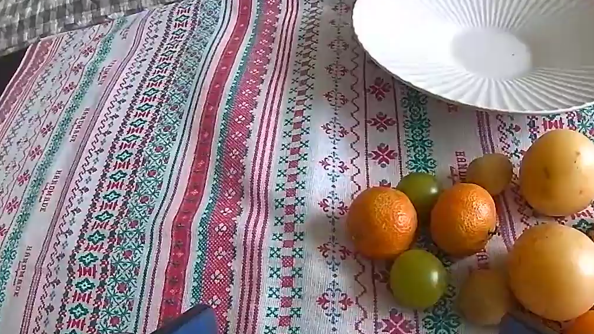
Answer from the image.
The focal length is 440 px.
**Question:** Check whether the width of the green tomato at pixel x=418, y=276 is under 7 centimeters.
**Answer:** yes

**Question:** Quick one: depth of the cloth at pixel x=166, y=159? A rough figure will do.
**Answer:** 29 centimeters

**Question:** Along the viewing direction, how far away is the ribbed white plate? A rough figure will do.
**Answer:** 33 centimeters

